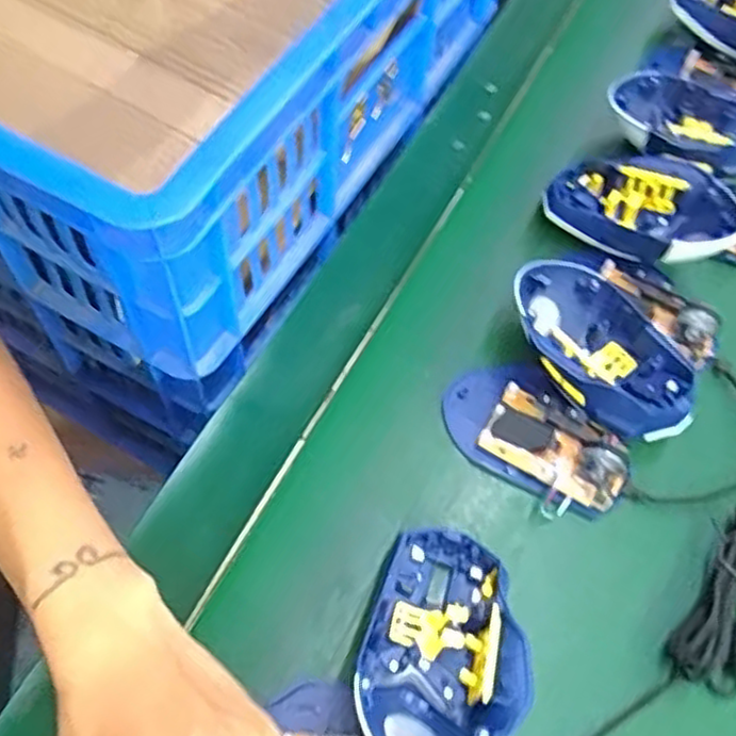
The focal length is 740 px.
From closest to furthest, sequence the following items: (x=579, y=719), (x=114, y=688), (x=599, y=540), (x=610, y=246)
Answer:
(x=114, y=688) < (x=579, y=719) < (x=599, y=540) < (x=610, y=246)

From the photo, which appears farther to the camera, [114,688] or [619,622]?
[619,622]

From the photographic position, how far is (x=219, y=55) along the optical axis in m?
0.50

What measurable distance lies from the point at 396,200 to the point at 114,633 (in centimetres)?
33.3

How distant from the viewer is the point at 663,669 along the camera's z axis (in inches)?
14.49

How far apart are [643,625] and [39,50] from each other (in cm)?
52.1

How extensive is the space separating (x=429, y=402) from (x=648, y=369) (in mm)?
130

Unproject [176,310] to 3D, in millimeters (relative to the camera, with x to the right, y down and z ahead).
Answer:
(-101, -30, 388)

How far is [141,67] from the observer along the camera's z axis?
0.51 metres

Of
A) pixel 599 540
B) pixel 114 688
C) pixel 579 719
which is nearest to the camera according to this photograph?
pixel 114 688

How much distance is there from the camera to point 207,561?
0.38 meters

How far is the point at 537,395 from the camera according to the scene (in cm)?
42.8

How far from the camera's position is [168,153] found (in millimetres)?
493

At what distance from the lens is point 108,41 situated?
51.6 centimetres

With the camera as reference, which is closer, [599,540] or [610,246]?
[599,540]

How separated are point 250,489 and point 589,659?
7.72 inches

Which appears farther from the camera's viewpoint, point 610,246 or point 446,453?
point 610,246

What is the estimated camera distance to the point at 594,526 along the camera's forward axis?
15.90 inches

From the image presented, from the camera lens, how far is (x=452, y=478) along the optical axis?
41.5 cm

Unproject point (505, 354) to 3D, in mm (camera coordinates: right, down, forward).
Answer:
(83, -8, 446)

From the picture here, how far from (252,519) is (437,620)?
11.0cm

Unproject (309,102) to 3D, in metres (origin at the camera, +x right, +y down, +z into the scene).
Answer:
(-0.033, -0.148, 0.410)

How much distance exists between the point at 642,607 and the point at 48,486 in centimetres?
30.3
